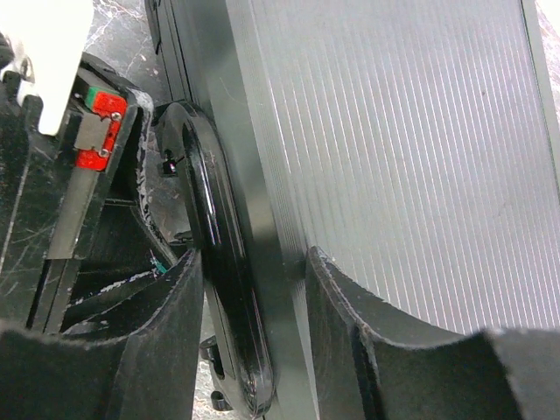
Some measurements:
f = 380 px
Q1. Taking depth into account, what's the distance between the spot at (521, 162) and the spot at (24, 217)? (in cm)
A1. roughly 22.8 cm

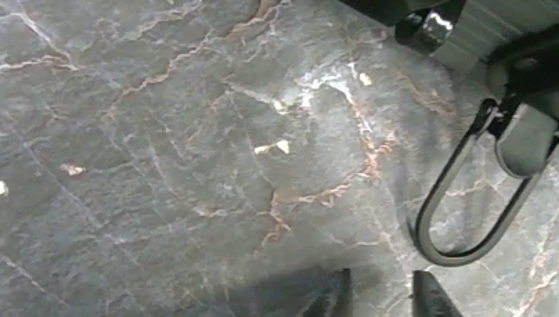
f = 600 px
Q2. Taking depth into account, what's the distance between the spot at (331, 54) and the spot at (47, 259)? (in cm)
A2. roughly 8.3 cm

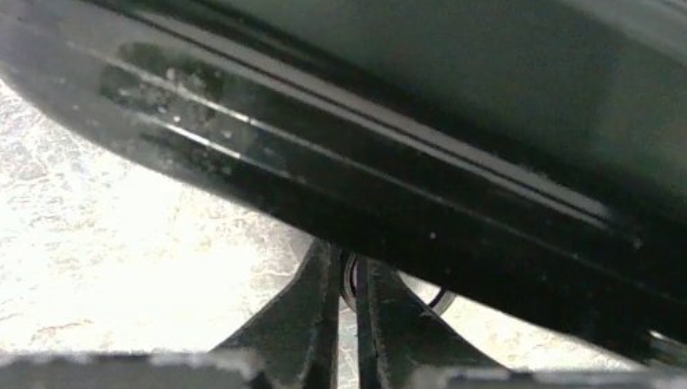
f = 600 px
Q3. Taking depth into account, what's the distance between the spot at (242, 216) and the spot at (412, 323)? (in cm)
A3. roughly 7.1 cm

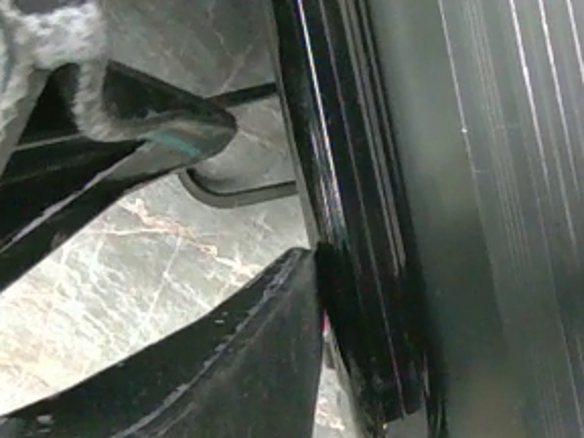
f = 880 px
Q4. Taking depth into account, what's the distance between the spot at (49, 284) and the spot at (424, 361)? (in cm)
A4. roughly 12.6 cm

